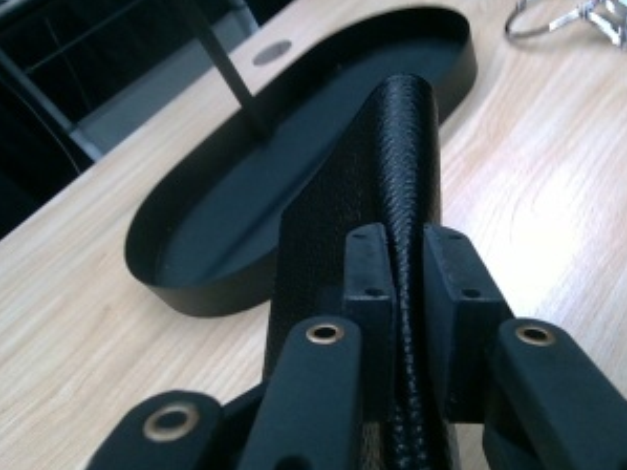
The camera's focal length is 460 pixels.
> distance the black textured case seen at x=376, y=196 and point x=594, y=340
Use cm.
approximately 10.7 cm
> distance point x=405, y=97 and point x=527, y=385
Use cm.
approximately 12.4 cm
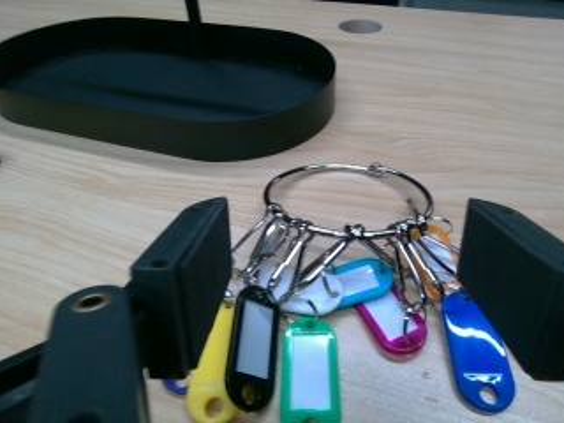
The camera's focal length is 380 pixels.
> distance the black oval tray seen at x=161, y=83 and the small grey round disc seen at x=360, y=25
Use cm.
approximately 23.8 cm
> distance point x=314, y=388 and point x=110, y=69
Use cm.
approximately 34.9 cm
